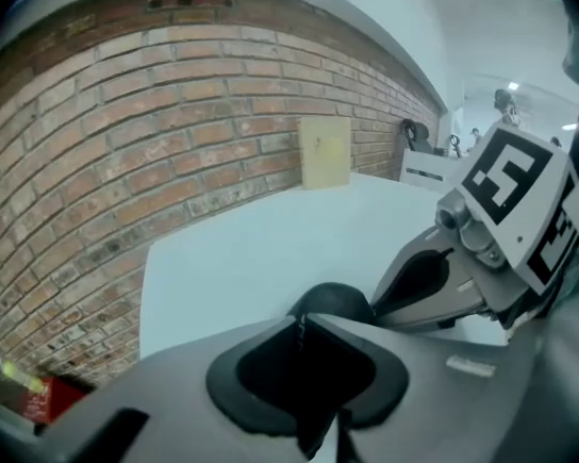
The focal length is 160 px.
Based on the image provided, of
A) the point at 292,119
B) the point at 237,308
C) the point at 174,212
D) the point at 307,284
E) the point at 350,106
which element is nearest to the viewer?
the point at 237,308

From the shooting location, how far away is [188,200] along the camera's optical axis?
0.392 metres

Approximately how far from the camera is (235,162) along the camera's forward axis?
0.430m

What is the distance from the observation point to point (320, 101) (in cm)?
50.2

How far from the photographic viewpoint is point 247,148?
0.434 meters

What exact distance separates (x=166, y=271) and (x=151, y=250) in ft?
0.429

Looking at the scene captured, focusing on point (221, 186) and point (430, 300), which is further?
point (221, 186)

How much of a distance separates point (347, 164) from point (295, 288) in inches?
18.09

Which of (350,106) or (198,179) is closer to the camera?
(198,179)

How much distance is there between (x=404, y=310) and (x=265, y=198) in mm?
471

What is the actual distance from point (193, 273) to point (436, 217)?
343 millimetres

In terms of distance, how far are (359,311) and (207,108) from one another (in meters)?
0.515

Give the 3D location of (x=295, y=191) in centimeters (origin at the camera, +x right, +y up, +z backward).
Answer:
(2.0, 13.9, -54.2)

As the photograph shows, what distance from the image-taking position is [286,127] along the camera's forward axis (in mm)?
475

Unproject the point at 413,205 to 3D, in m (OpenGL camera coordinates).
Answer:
(0.338, 0.074, -0.372)

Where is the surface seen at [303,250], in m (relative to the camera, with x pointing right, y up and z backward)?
(0.025, -0.033, -0.275)

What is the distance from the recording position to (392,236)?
0.912ft

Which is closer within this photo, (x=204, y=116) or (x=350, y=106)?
(x=204, y=116)

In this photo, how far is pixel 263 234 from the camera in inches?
13.16

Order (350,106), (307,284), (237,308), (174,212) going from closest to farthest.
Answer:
(237,308) < (307,284) < (174,212) < (350,106)

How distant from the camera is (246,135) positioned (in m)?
0.417

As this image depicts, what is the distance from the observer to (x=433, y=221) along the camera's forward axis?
0.301 meters

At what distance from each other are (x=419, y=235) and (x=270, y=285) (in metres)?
0.194
